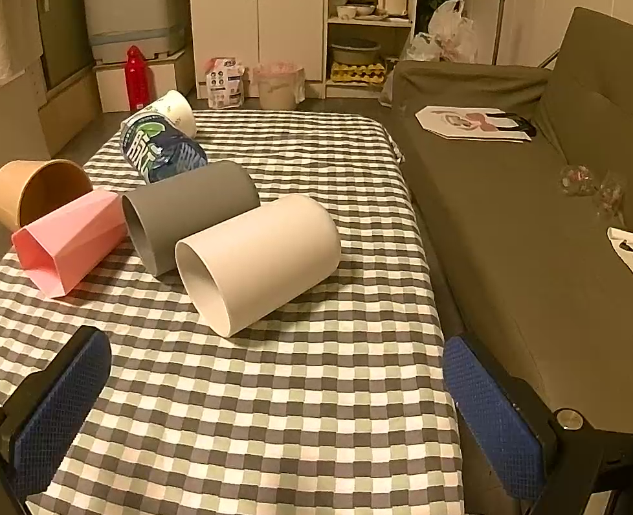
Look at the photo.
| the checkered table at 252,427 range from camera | 21.7 cm |
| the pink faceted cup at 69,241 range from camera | 25.9 cm |
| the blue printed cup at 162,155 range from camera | 34.8 cm |
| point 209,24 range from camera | 173.8 cm |
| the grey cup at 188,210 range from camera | 28.3 cm |
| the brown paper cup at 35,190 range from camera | 29.2 cm |
